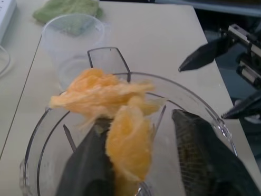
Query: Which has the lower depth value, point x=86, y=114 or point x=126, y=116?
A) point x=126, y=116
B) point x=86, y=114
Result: A) point x=126, y=116
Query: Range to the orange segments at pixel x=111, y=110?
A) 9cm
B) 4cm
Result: A) 9cm
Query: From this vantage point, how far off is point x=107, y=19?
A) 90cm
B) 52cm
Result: B) 52cm
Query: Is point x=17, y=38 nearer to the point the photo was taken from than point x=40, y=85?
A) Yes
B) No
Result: B) No
